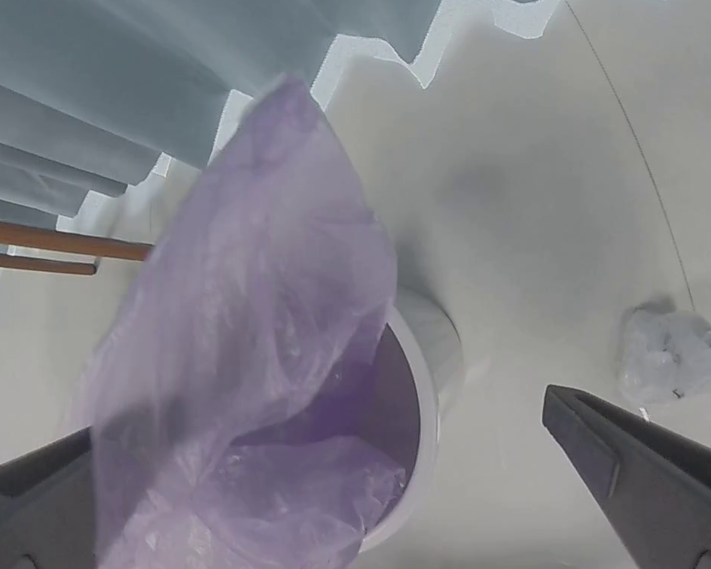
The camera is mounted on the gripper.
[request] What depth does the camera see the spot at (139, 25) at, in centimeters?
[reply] 39.5 centimeters
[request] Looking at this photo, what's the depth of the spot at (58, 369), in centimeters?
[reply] 82.8 centimeters
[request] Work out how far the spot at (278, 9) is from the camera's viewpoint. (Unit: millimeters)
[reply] 390 millimeters
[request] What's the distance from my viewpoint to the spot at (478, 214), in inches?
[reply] 17.0 inches
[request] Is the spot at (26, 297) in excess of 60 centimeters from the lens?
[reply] yes
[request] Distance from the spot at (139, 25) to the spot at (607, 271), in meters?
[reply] 0.638 meters
